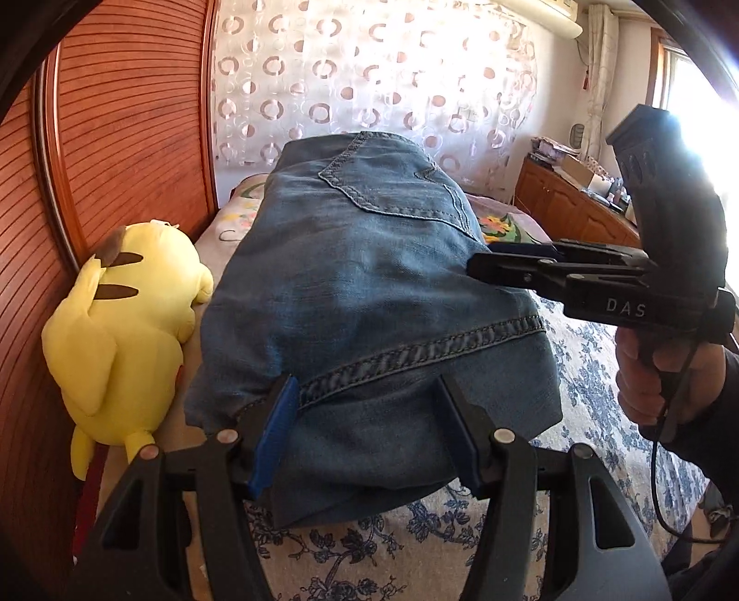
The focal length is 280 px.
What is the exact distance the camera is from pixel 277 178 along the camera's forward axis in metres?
0.201

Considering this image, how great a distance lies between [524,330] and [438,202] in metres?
0.100

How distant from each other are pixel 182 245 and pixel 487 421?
20.08 inches

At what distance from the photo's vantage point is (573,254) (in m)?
0.160

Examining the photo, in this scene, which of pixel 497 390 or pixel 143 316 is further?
pixel 143 316

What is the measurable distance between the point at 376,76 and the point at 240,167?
110.4cm

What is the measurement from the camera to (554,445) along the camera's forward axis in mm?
172

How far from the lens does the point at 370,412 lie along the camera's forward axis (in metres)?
0.104

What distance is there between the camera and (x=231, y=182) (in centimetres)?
173.8

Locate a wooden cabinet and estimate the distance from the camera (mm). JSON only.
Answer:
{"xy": [567, 203], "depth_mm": 1443}

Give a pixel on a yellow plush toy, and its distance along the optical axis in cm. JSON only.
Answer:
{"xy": [125, 323], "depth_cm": 29.7}

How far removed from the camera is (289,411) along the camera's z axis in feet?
0.322

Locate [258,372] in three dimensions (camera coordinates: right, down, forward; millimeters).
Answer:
(-45, 27, 109)

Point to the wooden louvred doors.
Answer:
(115,115)

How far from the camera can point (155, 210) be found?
22.52 inches

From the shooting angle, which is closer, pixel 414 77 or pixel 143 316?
pixel 143 316

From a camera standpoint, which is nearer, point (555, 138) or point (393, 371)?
point (393, 371)

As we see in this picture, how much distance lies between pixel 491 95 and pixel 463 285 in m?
2.107

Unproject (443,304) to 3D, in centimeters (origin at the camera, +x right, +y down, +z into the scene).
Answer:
(3.6, -0.1, 13.0)

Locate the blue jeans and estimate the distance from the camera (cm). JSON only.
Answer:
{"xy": [361, 277], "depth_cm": 12.9}

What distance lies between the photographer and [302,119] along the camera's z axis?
4.985ft
